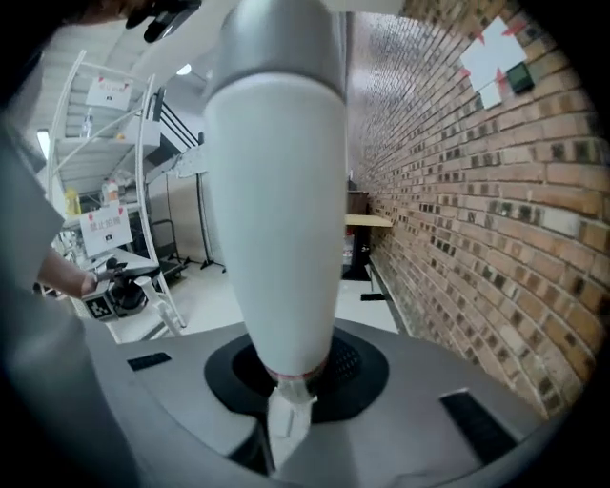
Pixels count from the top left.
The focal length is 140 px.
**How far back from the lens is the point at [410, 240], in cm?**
94.7 cm.

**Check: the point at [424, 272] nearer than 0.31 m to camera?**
No.

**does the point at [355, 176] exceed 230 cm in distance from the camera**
Yes.

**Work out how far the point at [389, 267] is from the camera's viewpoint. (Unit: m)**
1.311 m.

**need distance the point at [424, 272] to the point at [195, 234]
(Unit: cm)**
274.1 cm.

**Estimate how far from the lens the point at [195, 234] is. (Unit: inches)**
77.3 in.

